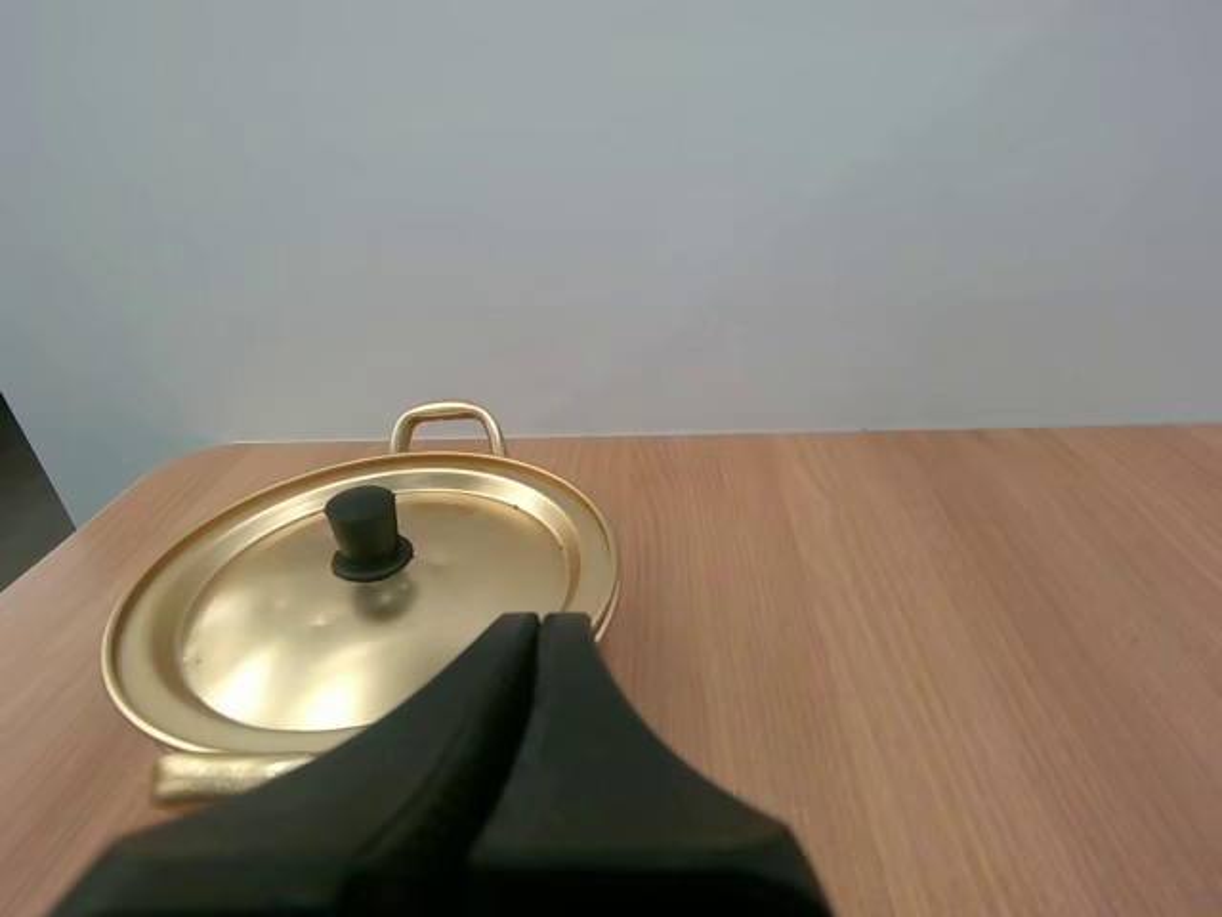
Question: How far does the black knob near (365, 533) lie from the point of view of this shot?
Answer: Close to 9.4 in.

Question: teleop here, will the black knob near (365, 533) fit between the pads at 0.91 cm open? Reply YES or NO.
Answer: NO

